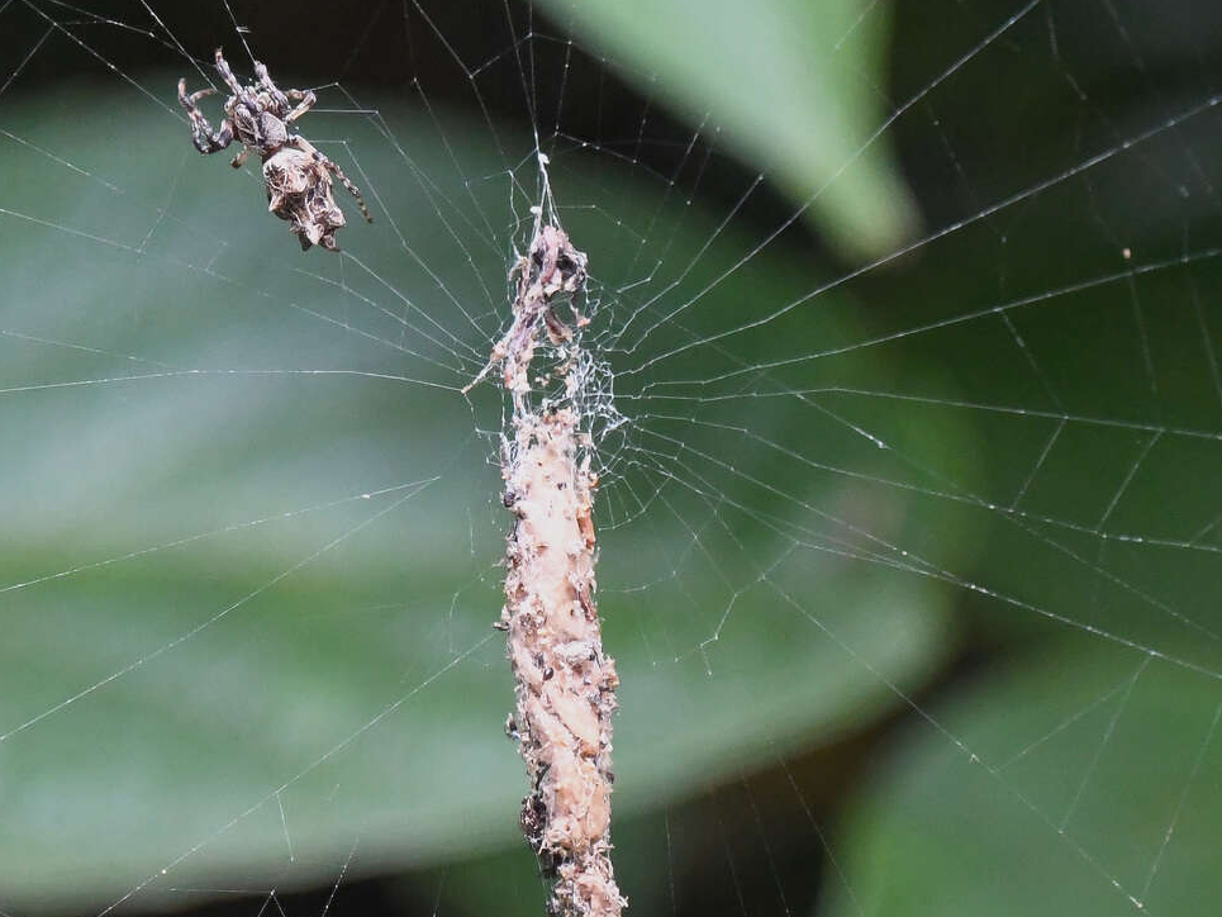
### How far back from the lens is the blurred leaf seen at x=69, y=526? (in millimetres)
103

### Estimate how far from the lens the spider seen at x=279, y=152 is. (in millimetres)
101

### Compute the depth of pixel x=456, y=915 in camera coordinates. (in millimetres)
111

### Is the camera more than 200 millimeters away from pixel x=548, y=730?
No.

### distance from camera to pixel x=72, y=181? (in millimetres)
107

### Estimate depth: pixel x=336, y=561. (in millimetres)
102

